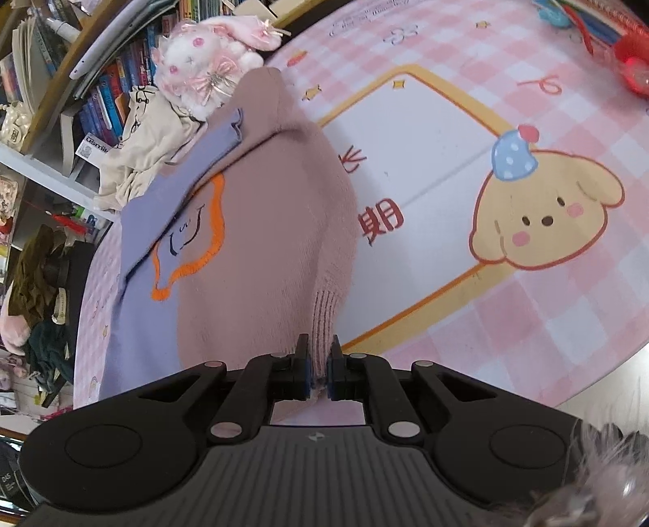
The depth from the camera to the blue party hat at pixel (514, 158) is 13.9cm.
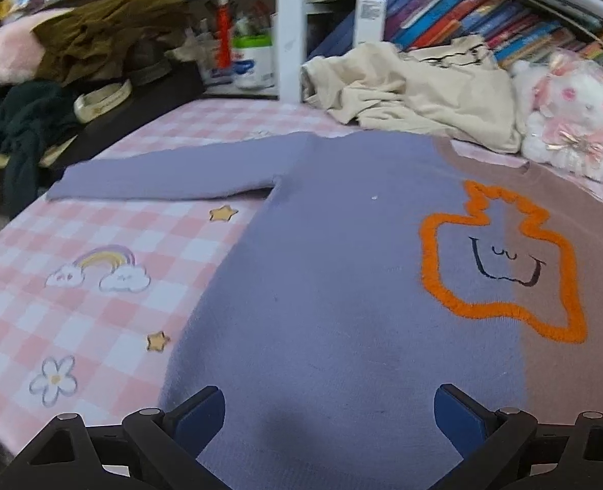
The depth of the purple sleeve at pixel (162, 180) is 37.9cm.
